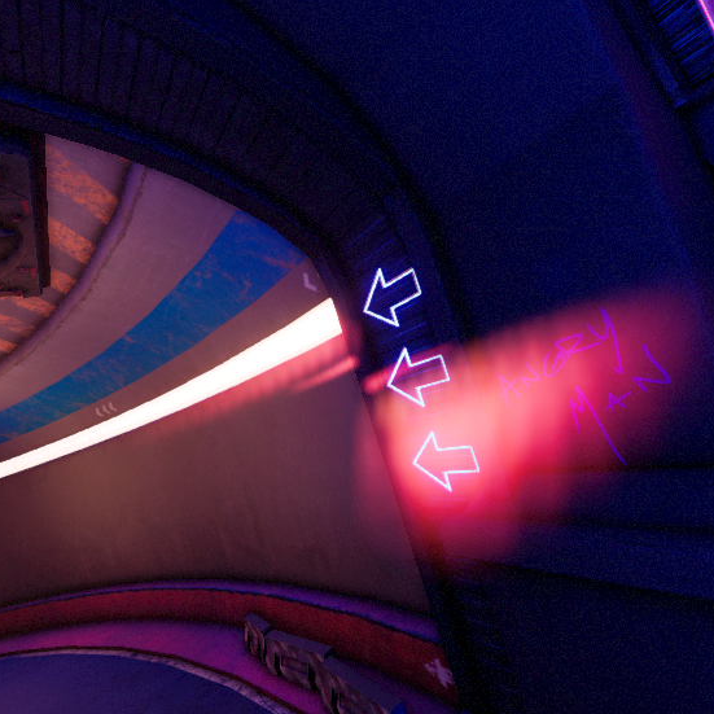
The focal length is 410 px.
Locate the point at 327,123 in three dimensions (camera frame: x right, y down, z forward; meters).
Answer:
(-0.38, -2.99, 5.46)

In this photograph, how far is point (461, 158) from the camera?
5.35m

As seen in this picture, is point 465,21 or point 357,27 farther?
point 357,27

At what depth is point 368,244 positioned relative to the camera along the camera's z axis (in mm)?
7027

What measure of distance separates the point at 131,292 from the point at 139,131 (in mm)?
5791

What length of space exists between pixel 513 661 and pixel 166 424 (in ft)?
45.2

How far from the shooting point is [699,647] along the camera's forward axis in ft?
13.2

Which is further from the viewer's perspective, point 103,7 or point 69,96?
point 69,96

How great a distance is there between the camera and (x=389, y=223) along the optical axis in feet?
21.5

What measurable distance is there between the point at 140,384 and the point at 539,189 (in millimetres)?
14885

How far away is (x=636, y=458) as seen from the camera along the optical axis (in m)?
4.54

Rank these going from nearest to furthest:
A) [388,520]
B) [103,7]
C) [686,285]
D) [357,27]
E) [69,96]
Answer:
[686,285] < [103,7] < [357,27] < [69,96] < [388,520]

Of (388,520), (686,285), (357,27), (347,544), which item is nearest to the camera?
(686,285)

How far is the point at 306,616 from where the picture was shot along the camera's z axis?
1114 cm

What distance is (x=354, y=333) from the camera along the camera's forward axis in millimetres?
7529

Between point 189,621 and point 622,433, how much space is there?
55.2 ft

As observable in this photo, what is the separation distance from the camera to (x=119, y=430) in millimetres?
18213

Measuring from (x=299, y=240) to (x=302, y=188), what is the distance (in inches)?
36.1

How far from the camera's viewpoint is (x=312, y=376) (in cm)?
1014

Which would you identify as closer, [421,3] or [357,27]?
[421,3]

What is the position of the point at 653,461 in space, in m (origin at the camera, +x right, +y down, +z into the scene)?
(3.22, 1.14, 4.42)

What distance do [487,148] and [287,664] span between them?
1179cm

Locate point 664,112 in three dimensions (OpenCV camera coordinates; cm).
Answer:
(346, -274, 474)
